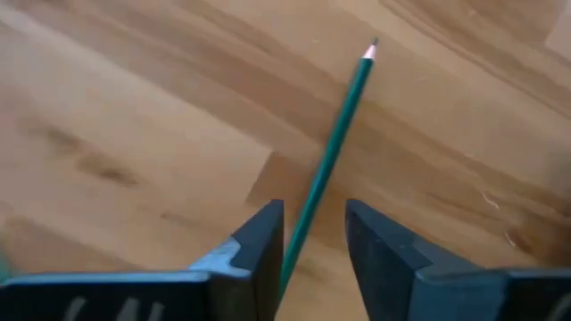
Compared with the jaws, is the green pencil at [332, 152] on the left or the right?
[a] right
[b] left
a

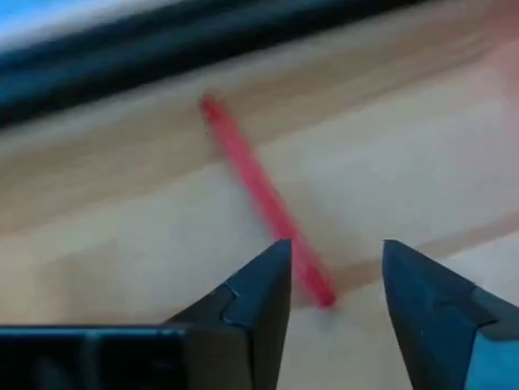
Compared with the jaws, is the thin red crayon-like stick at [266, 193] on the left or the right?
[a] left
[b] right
a

